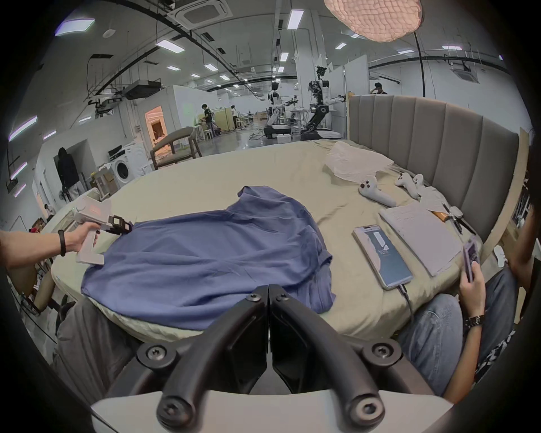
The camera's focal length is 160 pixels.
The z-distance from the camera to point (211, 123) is 6178 mm.
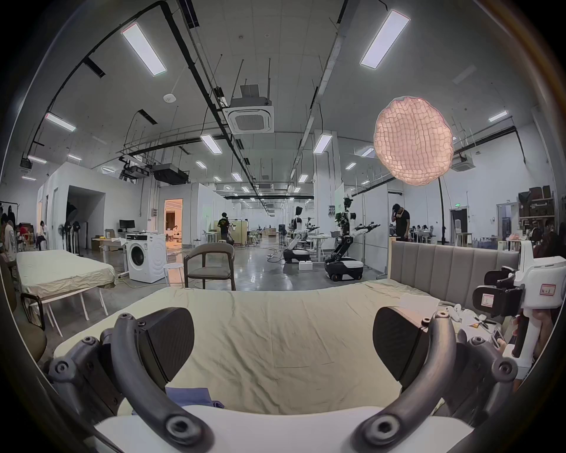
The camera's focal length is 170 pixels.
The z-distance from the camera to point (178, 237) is 7088 mm.
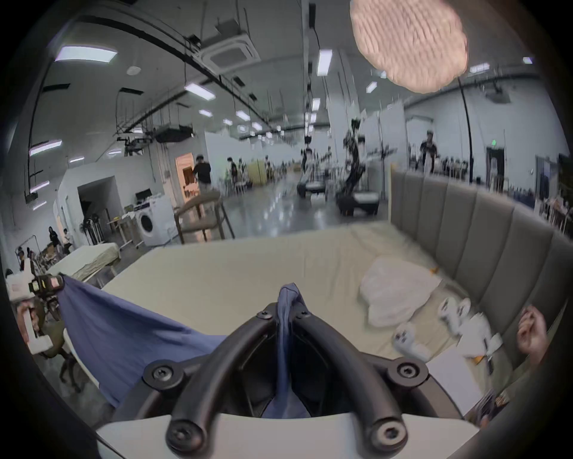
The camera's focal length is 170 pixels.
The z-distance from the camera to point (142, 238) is 2684 mm.
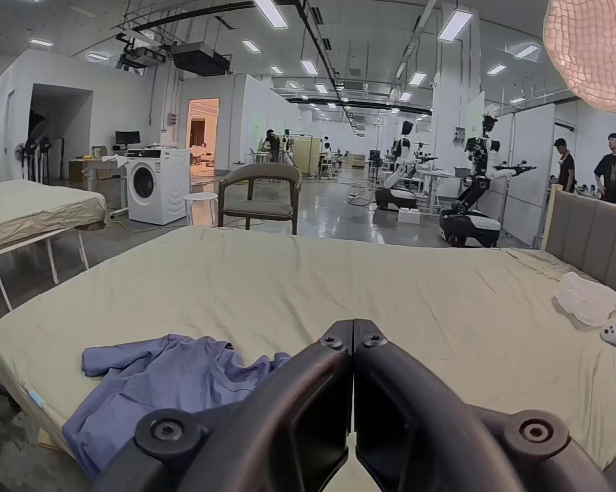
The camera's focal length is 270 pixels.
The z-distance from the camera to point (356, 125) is 7469 mm.
